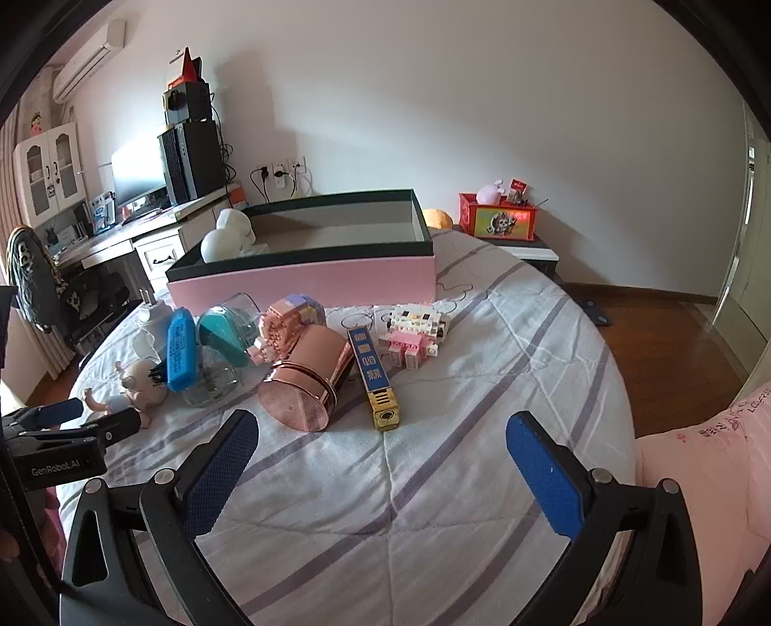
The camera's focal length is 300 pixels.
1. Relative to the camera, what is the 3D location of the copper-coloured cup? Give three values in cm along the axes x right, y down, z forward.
-4.2, 3.2, 14.8
